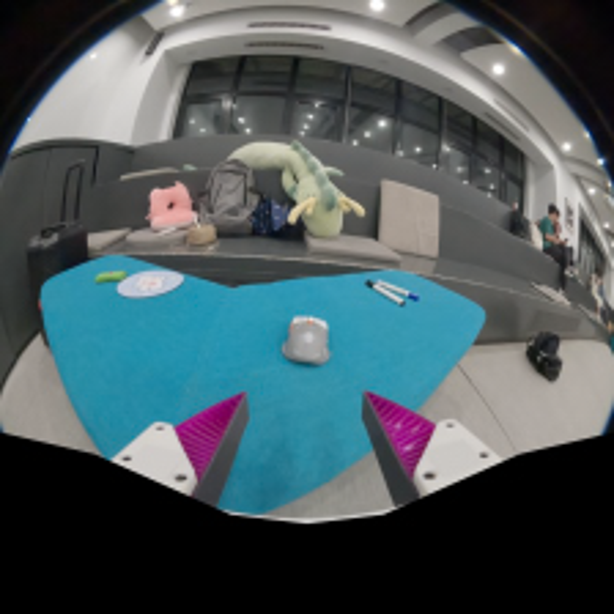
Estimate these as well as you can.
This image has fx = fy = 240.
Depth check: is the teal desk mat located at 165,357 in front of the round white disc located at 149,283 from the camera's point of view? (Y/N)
Y
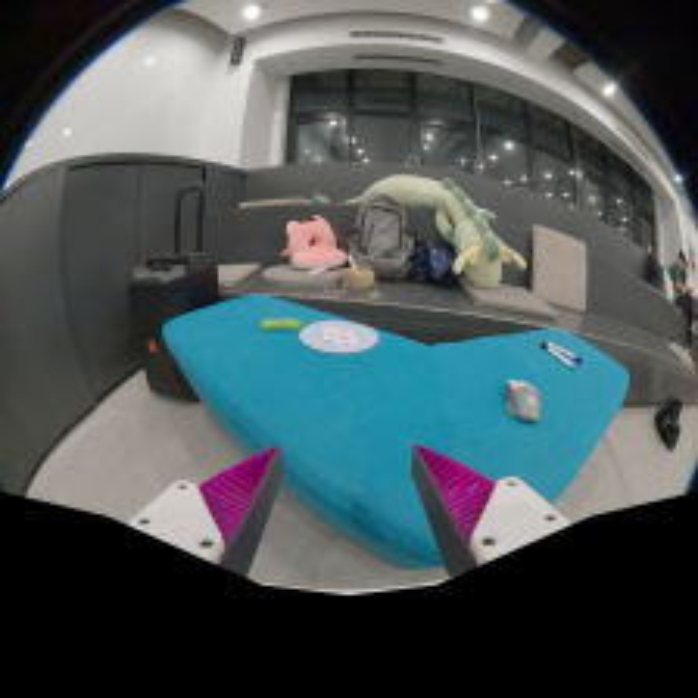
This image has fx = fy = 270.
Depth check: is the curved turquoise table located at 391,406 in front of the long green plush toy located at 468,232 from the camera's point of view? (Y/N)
Y
